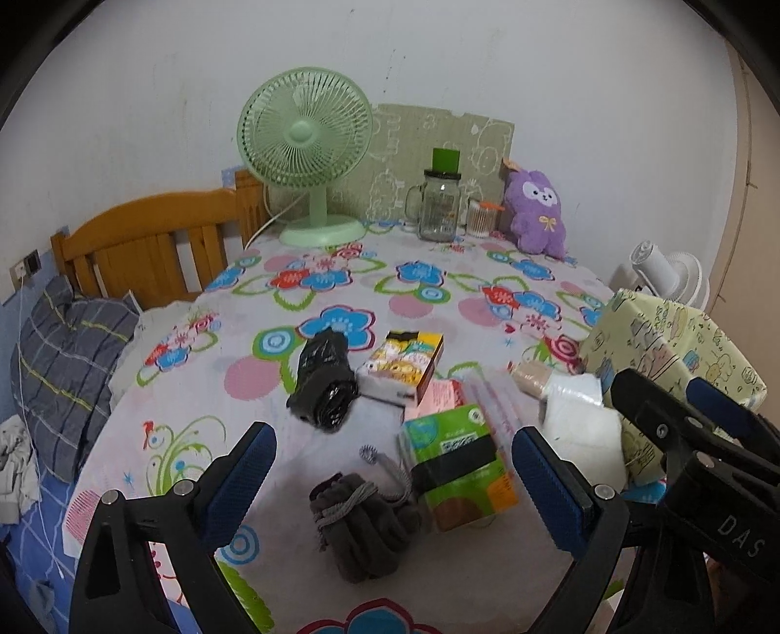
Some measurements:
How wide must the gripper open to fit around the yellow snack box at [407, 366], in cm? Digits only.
5.3
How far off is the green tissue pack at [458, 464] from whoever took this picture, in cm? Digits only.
16.2
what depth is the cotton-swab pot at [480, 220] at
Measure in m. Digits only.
0.595
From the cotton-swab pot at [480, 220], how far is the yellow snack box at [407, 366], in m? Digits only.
0.497
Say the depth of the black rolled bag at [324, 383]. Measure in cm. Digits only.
19.2
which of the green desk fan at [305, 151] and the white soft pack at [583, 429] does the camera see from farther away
green desk fan
